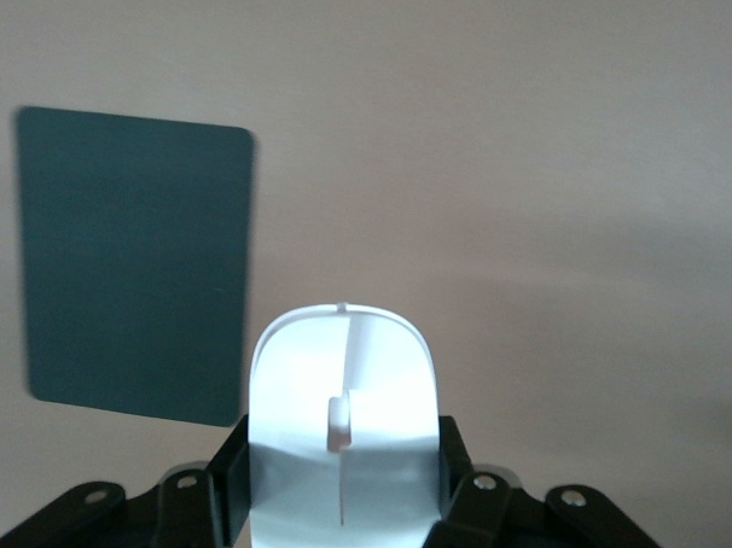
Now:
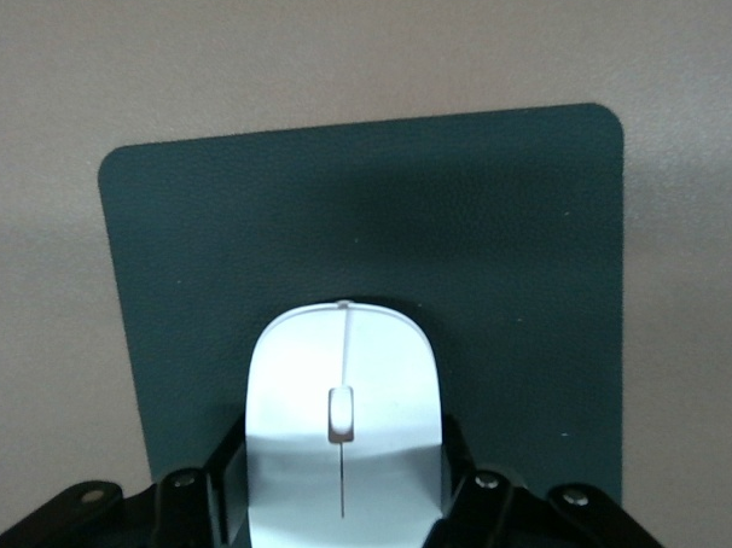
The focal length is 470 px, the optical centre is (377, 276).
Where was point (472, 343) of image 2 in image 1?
[176, 233]
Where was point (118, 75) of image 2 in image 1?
[22, 70]
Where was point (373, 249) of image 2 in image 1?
[133, 177]
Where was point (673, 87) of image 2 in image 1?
[279, 125]
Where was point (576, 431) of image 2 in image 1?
[223, 289]
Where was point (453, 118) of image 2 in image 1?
[175, 121]
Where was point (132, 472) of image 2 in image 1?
[8, 267]
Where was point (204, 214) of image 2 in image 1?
[56, 145]
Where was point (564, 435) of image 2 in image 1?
[217, 289]
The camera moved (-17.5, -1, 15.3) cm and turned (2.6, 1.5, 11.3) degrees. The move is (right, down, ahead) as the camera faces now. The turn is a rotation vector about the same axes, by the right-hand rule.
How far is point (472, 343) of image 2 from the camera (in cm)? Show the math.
Match in image 1: (176, 233)
Lens distortion: small
With the camera's turn undone = (176, 233) rotated by (-2.6, -1.5, -11.3) degrees = (159, 296)
Shift in x = 159 - 472 = -313 px
Pixels from centre = 159 - 377 = -218 px
Depth = (focal length · move right - pixels from centre · move ahead) / shift = (470 · (-17.5) - (-218) · 15.3) / (-313) = (-8225 - (-3335.4)) / (-313) = -4889.6 / (-313) = 15.6 cm
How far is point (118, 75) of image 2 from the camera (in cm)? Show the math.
Match in image 1: (22, 70)
Lens distortion: small
With the camera's turn undone = (22, 70) rotated by (-2.6, -1.5, -11.3) degrees = (-24, 165)
Shift in x = -24 - 118 = -142 px
Pixels from centre = -24 - 377 = -401 px
Depth = (focal length · move right - pixels from centre · move ahead) / shift = (470 · (-17.5) - (-401) · 15.3) / (-142) = (-8225 - (-6135.3)) / (-142) = -2089.7 / (-142) = 14.7 cm
